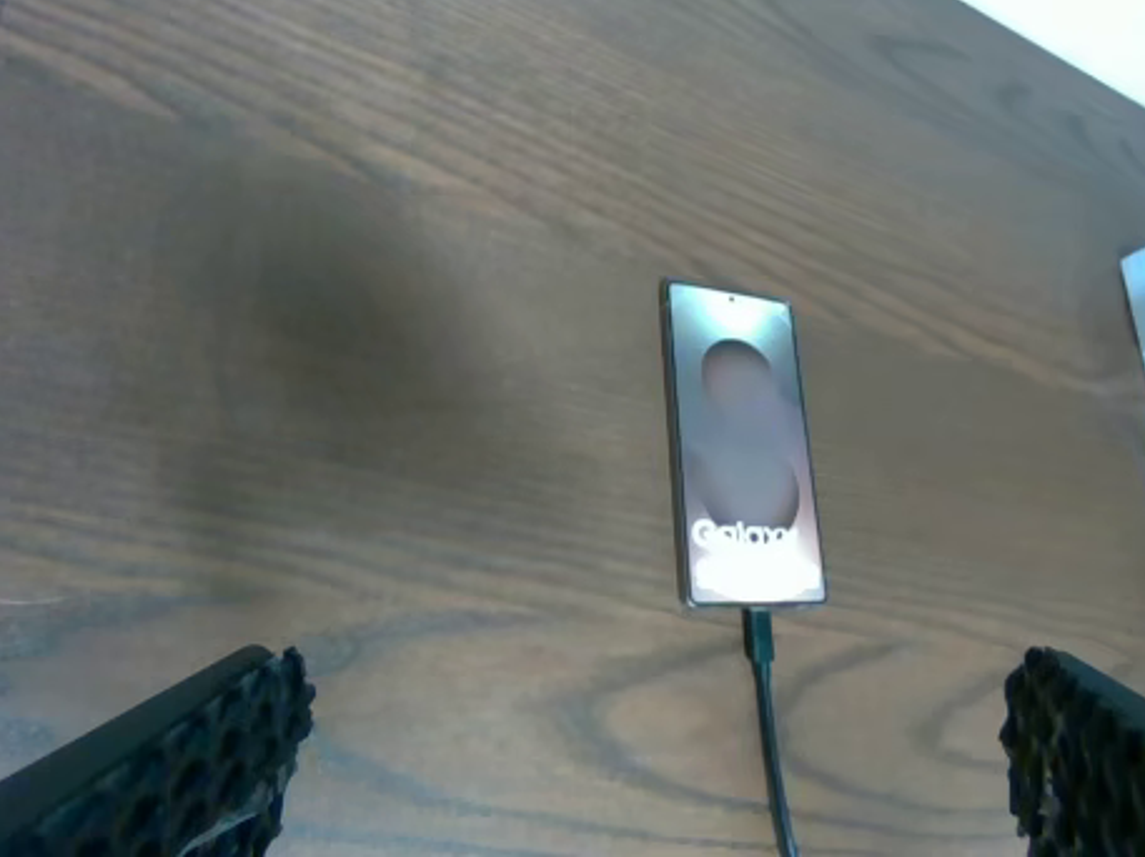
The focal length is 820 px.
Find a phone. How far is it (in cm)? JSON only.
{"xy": [732, 372], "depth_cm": 41.2}
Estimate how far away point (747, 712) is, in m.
0.360
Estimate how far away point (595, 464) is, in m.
0.363
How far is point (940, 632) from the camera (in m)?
0.431
